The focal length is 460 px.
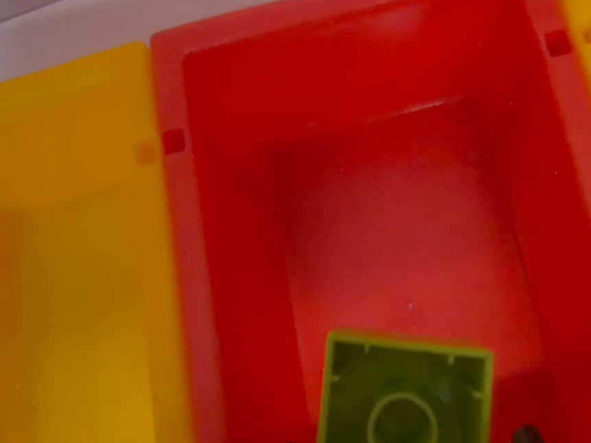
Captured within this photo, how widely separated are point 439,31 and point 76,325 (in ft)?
0.632

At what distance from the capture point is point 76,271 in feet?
0.754

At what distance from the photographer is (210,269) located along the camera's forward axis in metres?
0.135

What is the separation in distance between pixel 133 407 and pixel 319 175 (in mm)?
122

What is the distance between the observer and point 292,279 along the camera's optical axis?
7.94 inches

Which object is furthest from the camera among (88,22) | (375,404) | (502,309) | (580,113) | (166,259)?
(88,22)

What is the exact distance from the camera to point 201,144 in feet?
0.480

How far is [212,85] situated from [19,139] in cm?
7.2

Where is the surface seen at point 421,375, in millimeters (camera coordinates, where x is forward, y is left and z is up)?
(86, -24, -27)

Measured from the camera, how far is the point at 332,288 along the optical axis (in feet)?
0.645

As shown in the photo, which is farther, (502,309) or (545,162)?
(502,309)

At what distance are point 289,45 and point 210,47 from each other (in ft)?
0.078

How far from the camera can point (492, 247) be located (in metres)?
0.181

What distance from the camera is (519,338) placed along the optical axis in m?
0.173

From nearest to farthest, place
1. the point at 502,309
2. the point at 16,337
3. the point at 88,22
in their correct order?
1. the point at 502,309
2. the point at 16,337
3. the point at 88,22

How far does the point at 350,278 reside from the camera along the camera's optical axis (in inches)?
7.69

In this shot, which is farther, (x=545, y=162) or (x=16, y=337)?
(x=16, y=337)

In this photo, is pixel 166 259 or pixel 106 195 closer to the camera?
pixel 166 259

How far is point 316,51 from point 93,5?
16.6cm

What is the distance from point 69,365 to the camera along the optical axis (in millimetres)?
222

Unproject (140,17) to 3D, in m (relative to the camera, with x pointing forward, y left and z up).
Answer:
(0.251, 0.077, 0.099)

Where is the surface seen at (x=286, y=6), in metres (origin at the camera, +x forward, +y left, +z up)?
(0.142, 0.002, 0.062)

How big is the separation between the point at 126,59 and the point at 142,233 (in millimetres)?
52
